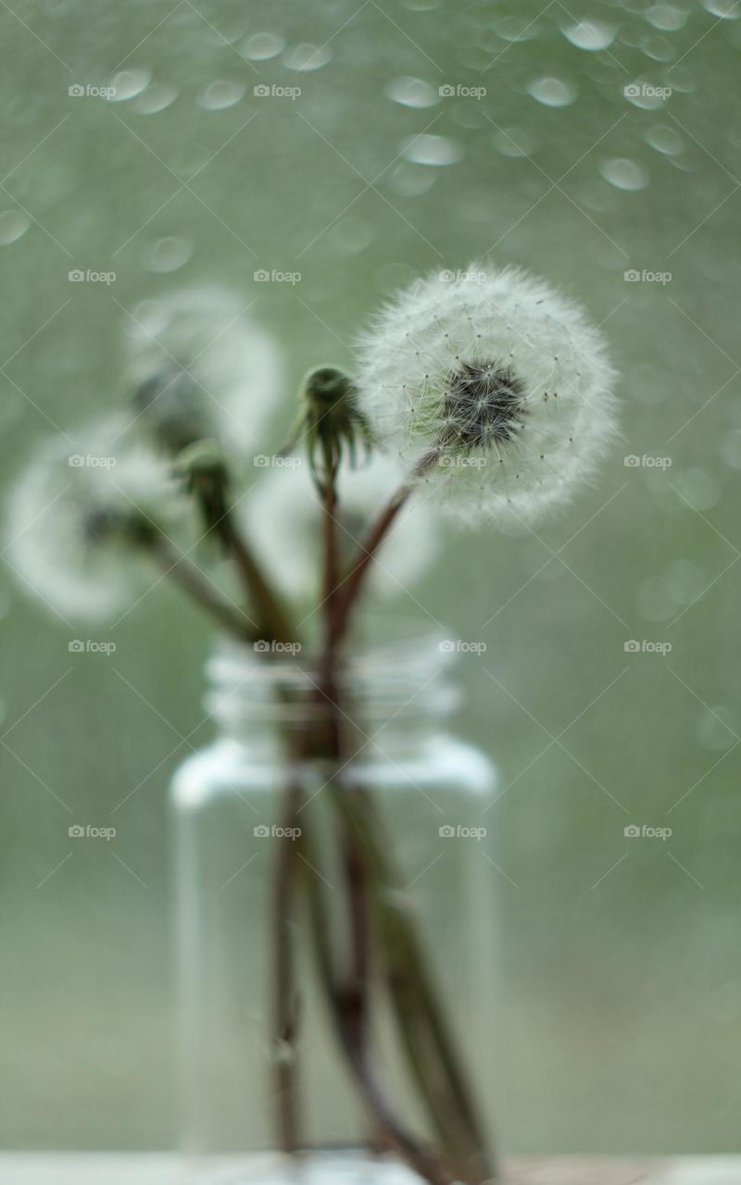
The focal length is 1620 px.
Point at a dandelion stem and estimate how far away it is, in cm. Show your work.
Position in the image: (284, 967)
Endpoints: (284, 1148), (292, 736)
Span in the image = sqrt((292 - 284)^2 + (1148 - 736)^2) = 412 px
Physical span: about 7.0 cm
Distance = focal length * physical span / span in the image = 1620 * 7.0 / 412 = 27.5 cm
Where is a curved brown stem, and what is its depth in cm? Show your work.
Position in the image: (372, 548)
Endpoints: (332, 640), (434, 448)
Span in the image = sqrt((434 - 332)^2 + (640 - 448)^2) = 217 px
Physical span: about 3.4 cm
Distance = focal length * physical span / span in the image = 1620 * 3.4 / 217 = 25.4 cm
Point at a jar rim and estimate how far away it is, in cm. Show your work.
Position in the image: (357, 681)
Endpoints: (210, 686), (445, 677)
Span in the image = sqrt((445 - 210)^2 + (686 - 677)^2) = 235 px
Physical span: about 4.0 cm
Distance = focal length * physical span / span in the image = 1620 * 4.0 / 235 = 27.6 cm
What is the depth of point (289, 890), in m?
0.28
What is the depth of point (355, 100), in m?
0.31
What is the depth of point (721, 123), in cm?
31.6
